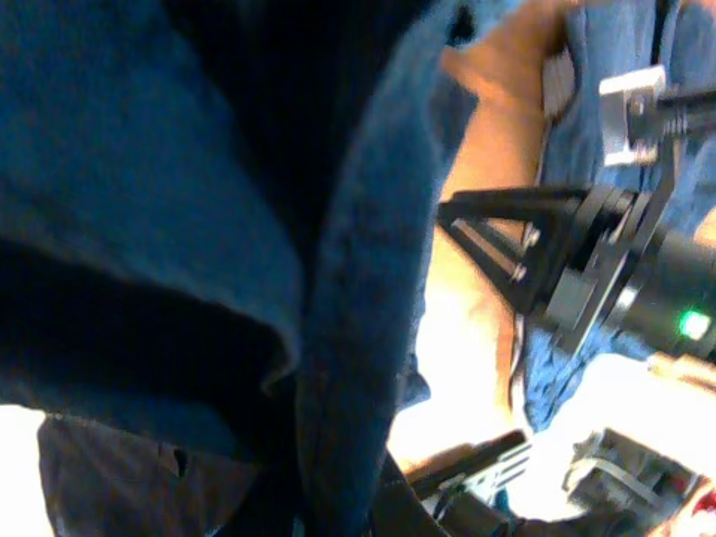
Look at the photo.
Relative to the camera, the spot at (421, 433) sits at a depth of 51 cm.
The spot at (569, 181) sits 51 cm from the camera.
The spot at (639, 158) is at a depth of 23 cm.
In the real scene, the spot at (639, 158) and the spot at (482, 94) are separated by 22 cm, point to point.
